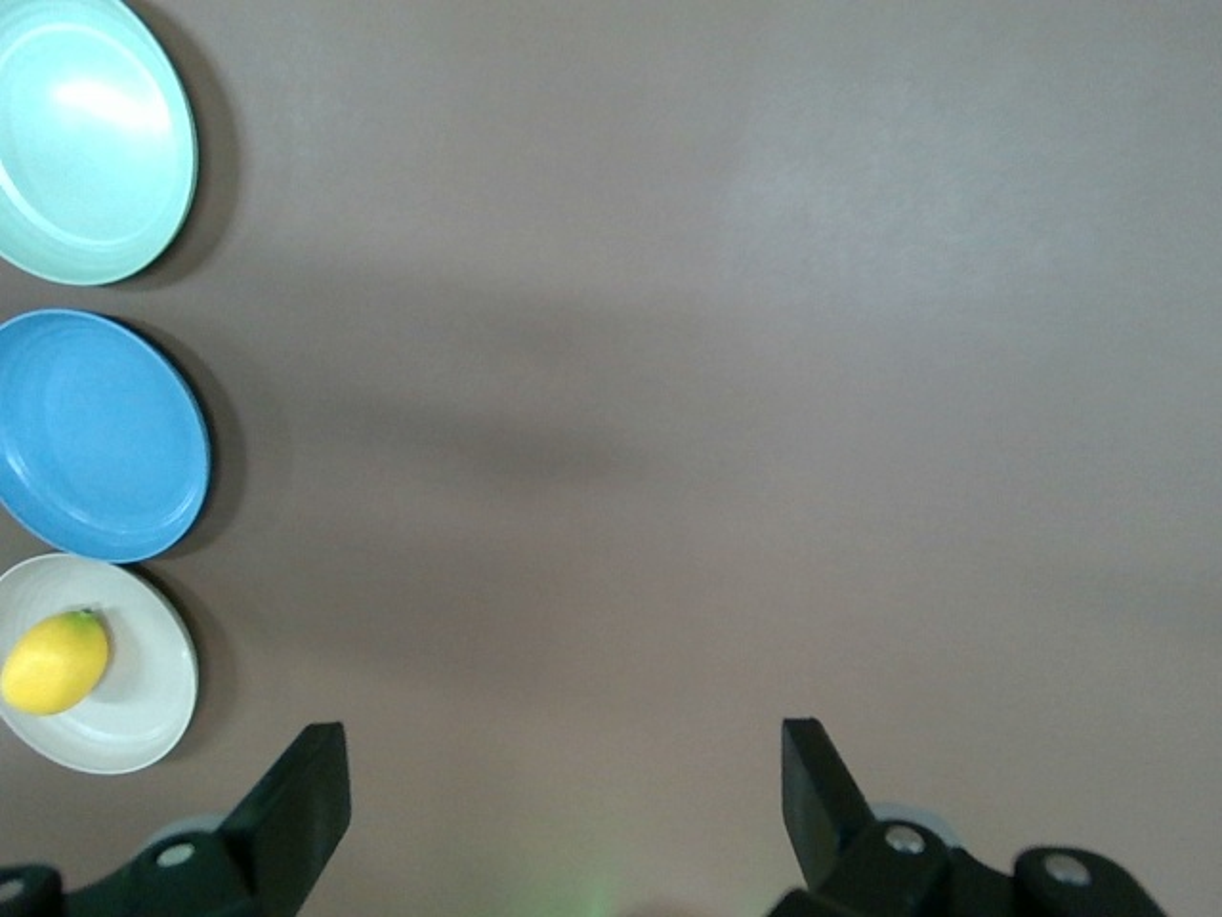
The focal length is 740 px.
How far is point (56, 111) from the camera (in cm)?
50.8
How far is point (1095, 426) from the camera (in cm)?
47.3
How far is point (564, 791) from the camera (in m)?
0.602
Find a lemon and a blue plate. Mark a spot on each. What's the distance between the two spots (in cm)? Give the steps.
Lemon: at (58, 663), depth ~ 56.7 cm
Blue plate: at (104, 434), depth ~ 56.8 cm
Gap across the image ~ 18.1 cm
Depth gap = 56.8 - 56.7 = 0.1 cm
Total distance = sqrt(gap across the image**2 + depth gap**2) = sqrt(18.1**2 + 0.1**2) = 18.1 cm
